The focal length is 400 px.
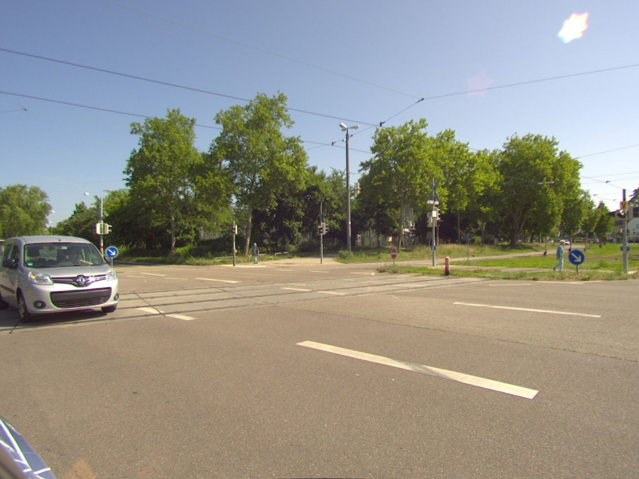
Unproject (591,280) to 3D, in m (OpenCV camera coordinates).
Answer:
(9.99, 1.44, 14.50)

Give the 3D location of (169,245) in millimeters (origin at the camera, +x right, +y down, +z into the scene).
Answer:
(-17091, 707, 45766)

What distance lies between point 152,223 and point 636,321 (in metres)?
45.3

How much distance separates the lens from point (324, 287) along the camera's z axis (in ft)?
43.4

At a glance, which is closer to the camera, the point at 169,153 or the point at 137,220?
the point at 169,153

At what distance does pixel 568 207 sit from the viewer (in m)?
40.8

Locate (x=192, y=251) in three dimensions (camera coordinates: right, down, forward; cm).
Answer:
(-1368, 129, 4330)

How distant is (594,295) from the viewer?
10.4 meters

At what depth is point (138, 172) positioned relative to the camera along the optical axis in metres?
37.0

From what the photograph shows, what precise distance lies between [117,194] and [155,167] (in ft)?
52.2

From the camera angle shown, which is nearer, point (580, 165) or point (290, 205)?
point (290, 205)

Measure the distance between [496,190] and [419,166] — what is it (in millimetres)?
17589

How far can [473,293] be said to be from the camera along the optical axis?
35.8 feet

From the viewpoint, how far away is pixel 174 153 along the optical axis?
1474 inches

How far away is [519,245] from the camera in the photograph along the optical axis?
64.5 m

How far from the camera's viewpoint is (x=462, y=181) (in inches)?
1712

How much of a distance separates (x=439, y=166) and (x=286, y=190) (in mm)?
15725

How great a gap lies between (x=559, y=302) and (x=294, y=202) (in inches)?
1372

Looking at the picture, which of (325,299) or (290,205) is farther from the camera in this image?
(290,205)

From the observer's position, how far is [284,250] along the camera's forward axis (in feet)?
138

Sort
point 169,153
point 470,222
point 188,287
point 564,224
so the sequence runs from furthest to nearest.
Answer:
1. point 470,222
2. point 564,224
3. point 169,153
4. point 188,287

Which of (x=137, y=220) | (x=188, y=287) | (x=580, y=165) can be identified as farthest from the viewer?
(x=580, y=165)

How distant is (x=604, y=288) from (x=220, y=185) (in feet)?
89.6
